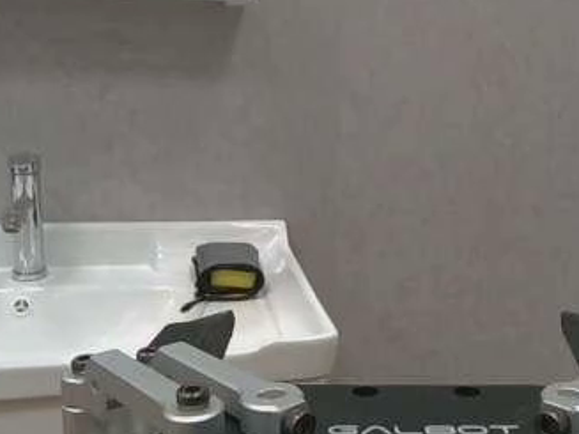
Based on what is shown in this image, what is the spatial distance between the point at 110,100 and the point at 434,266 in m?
0.649

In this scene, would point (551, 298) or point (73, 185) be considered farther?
point (551, 298)

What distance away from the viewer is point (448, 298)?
1316 millimetres

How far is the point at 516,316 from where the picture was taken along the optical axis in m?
1.344

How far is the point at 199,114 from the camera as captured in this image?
3.860 feet

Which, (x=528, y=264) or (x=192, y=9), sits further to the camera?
(x=528, y=264)

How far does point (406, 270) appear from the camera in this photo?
129.2 centimetres

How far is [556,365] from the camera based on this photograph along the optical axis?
1380 mm

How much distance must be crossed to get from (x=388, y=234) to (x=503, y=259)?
240mm

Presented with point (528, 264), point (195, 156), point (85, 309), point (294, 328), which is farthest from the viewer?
point (528, 264)

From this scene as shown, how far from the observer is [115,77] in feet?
3.759

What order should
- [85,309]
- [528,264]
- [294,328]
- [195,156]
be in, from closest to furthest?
[294,328]
[85,309]
[195,156]
[528,264]

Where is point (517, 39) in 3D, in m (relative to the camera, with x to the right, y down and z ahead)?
(0.420, -0.326, 1.218)

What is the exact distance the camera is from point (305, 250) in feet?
4.126

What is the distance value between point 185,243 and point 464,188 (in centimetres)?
51.6

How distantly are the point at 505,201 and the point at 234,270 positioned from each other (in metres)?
0.559

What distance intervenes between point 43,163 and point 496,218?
807mm

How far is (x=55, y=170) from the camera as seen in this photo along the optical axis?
3.830ft

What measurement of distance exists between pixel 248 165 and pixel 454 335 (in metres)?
0.519

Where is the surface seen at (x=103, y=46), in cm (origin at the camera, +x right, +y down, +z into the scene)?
(-29.8, -27.5, 113.2)

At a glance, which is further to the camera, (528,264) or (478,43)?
(528,264)

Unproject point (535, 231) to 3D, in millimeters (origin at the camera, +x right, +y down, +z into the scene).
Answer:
(479, 29, 1309)

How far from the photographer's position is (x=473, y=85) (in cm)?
122.7
